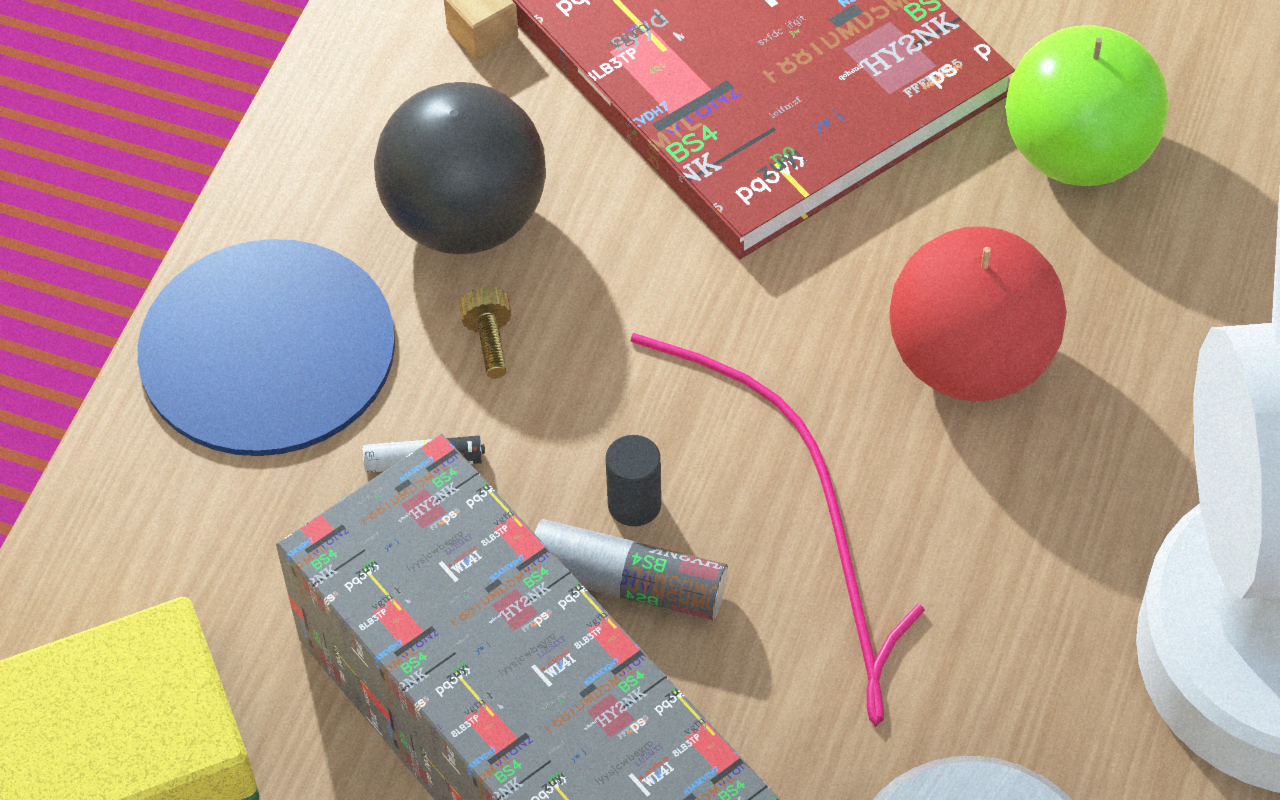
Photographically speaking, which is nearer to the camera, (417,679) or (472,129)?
(417,679)

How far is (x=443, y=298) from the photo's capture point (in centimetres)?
109.3

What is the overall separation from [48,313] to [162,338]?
0.786 m

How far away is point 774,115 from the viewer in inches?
44.15

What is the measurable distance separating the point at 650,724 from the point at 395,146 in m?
0.270

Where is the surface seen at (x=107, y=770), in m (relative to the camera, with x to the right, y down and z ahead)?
(-0.180, 0.125, 0.943)

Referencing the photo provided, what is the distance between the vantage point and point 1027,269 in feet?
3.364

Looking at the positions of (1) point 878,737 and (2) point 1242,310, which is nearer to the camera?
(1) point 878,737

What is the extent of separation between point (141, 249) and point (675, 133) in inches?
32.46

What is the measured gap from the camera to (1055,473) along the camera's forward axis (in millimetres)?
1044

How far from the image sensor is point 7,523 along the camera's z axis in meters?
1.749

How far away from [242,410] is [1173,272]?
36.5 centimetres

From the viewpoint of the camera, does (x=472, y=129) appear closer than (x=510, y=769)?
No

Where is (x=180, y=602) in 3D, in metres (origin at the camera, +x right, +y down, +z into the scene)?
(-0.161, 0.071, 0.979)

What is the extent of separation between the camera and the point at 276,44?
1.962 meters

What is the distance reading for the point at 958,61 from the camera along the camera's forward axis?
1135mm

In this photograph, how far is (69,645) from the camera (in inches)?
38.19
